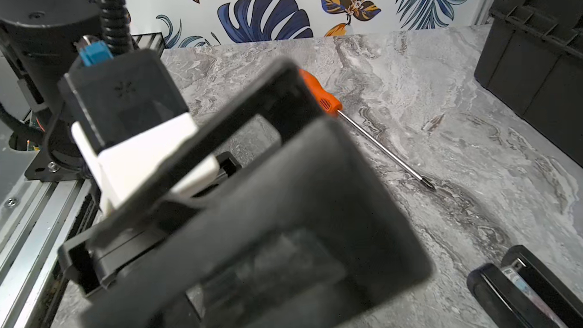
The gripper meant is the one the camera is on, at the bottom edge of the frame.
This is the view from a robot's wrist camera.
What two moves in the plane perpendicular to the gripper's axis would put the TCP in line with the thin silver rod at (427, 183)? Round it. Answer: Right by 7 in, then down by 3 in
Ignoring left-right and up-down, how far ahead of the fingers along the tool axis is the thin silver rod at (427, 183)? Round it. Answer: Approximately 8 in
